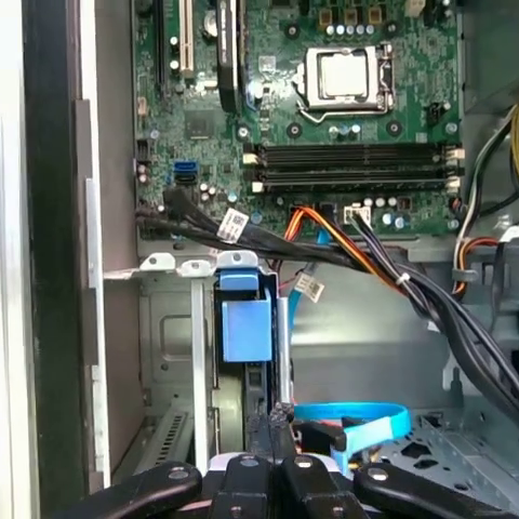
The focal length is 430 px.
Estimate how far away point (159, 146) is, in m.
0.321
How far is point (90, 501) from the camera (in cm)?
9.5
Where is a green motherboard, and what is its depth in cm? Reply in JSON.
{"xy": [183, 124], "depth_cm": 32.1}
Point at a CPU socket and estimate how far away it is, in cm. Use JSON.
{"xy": [346, 80], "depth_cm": 31.5}
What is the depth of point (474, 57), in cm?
31.6
